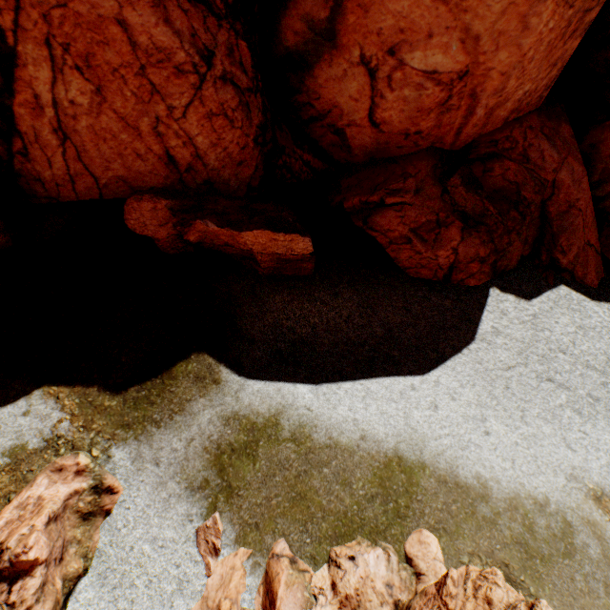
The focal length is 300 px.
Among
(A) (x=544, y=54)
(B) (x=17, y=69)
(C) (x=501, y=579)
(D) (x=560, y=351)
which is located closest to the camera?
(C) (x=501, y=579)

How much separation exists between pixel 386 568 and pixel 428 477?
2221 millimetres

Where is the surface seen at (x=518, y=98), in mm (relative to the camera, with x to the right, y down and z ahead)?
(8808, -8494, 12555)

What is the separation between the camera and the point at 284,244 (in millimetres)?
9008

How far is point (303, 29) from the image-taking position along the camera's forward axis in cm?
1198

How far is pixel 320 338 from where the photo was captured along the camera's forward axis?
10133 millimetres

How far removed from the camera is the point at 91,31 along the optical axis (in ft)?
29.7

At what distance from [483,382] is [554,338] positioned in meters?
3.90

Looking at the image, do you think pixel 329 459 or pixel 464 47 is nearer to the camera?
pixel 329 459

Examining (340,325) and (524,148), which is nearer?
(340,325)

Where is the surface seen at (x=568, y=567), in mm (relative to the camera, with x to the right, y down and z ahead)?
(5859, 5838, 6781)

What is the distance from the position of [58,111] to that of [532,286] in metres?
18.1

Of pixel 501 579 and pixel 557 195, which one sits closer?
pixel 501 579

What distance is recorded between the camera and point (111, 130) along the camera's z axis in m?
10.5

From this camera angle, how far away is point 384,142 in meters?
13.9

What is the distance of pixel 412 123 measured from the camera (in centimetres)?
1305

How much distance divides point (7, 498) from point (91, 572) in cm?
245

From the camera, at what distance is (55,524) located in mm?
5840

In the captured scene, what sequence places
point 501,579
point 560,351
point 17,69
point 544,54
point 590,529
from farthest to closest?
point 544,54 → point 560,351 → point 17,69 → point 590,529 → point 501,579

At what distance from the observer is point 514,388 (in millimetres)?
9773

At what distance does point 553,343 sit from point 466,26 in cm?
1185

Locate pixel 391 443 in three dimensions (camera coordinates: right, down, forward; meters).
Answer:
(2.28, 3.66, 8.05)

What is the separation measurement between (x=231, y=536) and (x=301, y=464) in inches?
83.7
